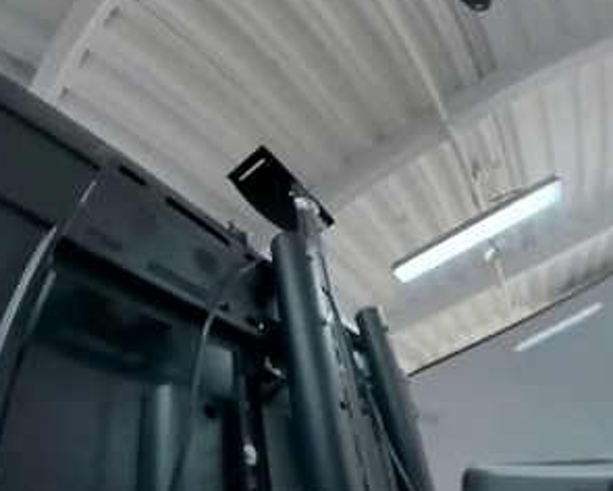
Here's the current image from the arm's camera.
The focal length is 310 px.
The distance from the camera to point (532, 377) is 92 cm.
The distance from the camera to point (250, 198) is 71 cm.
The distance from the camera to point (252, 88) is 153 cm.
The distance from the camera to point (460, 469) is 89 cm.
The distance from the camera to point (55, 487) is 12 cm.
The distance from the camera to point (447, 82) is 160 cm.
Point (348, 123) has a depth from the camera of 172 cm.
